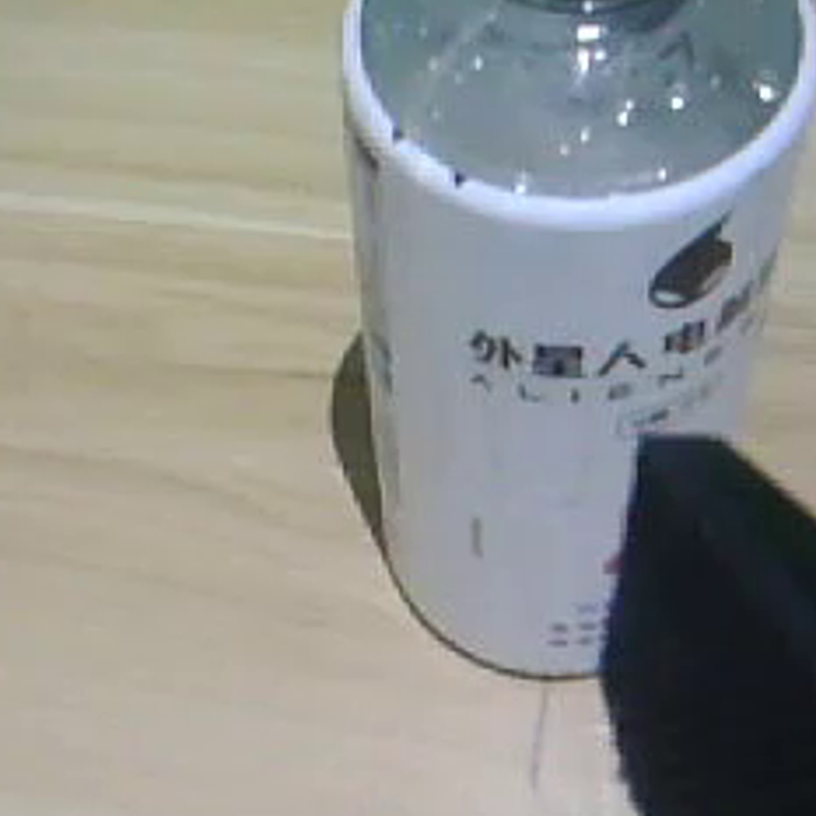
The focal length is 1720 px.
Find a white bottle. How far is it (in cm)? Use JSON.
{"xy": [579, 47], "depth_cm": 21.6}
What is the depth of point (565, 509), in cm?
27.5
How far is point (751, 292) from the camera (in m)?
0.24
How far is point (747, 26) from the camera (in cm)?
22.6
